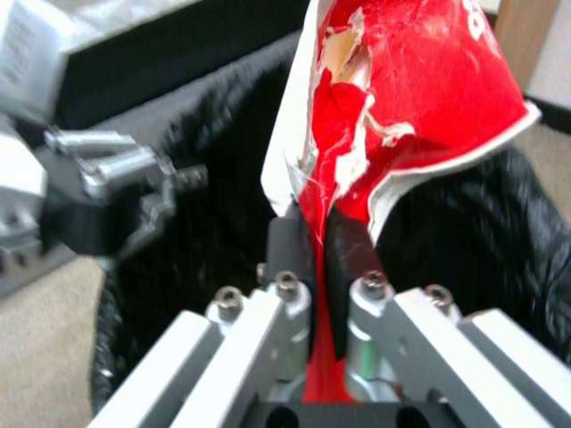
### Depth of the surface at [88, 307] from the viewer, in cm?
about 56.3 centimetres

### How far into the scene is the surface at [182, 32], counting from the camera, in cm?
about 63.0 centimetres

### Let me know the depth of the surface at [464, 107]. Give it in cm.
about 12.4 centimetres

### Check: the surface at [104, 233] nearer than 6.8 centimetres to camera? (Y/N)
N

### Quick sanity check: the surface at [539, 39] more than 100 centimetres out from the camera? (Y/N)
N

